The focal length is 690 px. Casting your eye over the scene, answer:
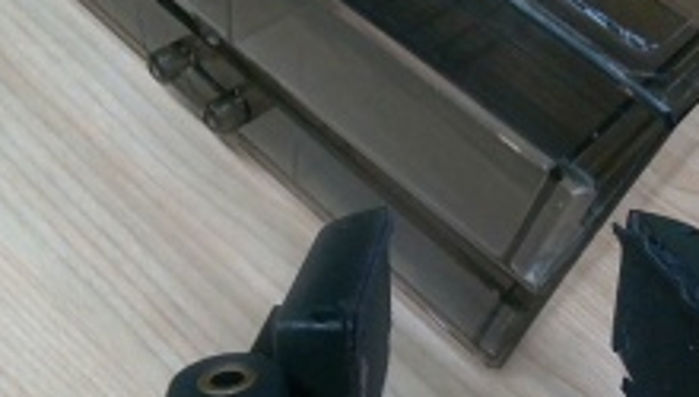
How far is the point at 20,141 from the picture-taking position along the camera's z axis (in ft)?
0.71

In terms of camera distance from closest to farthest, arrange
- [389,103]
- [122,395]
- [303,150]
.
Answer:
[389,103], [122,395], [303,150]

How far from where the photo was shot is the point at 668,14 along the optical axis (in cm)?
23.3

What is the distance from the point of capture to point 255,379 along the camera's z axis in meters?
0.07

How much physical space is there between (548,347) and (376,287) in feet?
0.40

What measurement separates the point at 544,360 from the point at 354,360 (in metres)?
0.13

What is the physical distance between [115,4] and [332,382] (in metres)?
0.19

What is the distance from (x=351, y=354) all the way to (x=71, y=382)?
0.12m

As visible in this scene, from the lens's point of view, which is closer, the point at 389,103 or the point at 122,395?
the point at 389,103

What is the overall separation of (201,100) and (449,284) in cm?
9.0

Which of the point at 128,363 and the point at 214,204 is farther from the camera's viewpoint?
the point at 214,204

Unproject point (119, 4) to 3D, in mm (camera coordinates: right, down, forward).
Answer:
(-71, -61, 232)

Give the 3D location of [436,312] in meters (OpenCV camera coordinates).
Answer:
(0.025, 0.032, 0.191)

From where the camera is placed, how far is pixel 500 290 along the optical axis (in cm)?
16.1

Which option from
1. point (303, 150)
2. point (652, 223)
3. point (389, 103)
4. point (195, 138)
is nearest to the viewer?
point (652, 223)

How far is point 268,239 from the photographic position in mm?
204

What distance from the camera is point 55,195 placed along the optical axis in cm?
20.7

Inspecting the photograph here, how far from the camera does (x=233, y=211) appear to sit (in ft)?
0.68

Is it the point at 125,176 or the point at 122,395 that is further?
the point at 125,176

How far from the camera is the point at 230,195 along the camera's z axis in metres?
0.21

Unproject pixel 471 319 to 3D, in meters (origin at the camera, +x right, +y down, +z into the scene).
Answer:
(0.032, 0.032, 0.178)

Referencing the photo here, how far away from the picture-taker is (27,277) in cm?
19.1

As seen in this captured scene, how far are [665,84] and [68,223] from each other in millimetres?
161
